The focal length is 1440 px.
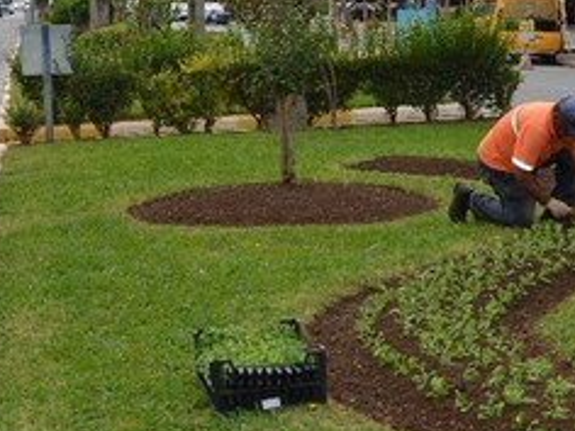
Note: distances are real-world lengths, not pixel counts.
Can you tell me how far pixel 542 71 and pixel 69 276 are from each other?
26.2 metres

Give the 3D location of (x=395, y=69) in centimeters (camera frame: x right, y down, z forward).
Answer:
(146, -198, 1949)

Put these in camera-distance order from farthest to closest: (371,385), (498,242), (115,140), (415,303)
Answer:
(115,140) → (498,242) → (415,303) → (371,385)

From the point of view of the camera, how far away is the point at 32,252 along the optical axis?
10.4 m

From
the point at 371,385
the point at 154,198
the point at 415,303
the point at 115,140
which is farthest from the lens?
the point at 115,140

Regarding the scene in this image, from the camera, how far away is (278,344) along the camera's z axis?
6.50 metres

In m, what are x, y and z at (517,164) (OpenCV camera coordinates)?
(1.56, -0.35, 9.69)

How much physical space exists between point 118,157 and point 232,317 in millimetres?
8406

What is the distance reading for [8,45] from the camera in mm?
61385

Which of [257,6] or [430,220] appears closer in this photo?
[430,220]

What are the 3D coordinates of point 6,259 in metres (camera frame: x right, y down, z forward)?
(-1.91, 0.29, 10.21)

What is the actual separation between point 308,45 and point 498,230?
289 cm

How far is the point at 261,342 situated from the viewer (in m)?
6.56

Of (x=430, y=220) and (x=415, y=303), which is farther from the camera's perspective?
(x=430, y=220)

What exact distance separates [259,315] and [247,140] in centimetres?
990

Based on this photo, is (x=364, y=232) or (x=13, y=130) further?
(x=13, y=130)

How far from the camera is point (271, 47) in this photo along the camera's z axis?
12.3 m

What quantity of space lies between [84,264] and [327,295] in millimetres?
2081

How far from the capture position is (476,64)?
19564 millimetres

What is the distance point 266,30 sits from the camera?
12516 mm

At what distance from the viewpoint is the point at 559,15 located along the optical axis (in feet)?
126

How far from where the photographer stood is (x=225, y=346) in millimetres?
6580

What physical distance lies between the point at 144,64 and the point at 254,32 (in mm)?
7138
